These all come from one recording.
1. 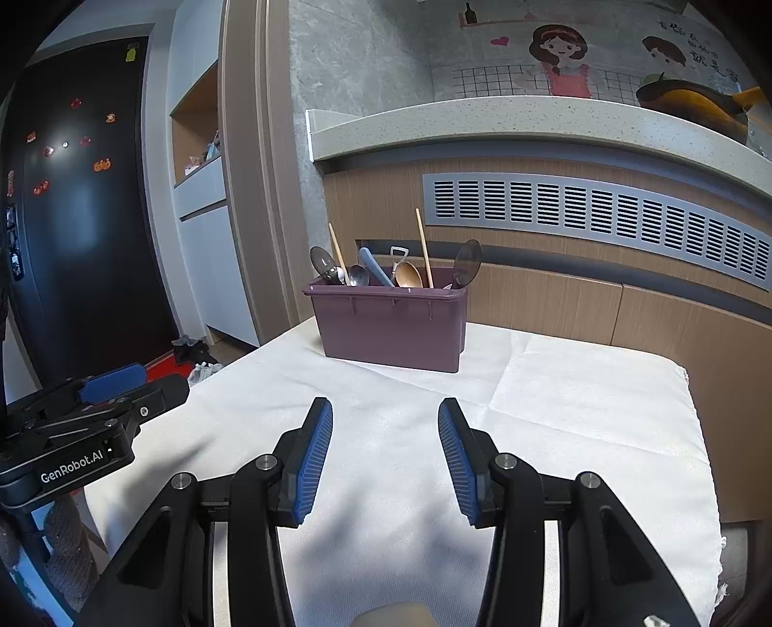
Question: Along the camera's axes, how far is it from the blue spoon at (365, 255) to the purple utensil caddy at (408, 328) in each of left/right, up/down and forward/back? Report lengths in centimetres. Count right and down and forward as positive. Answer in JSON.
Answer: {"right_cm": 4.8, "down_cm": 8.2, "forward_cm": 0.0}

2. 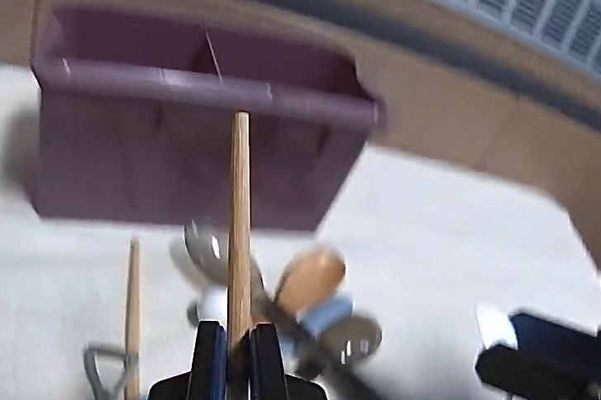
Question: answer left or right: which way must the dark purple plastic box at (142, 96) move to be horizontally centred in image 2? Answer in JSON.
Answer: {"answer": "right"}

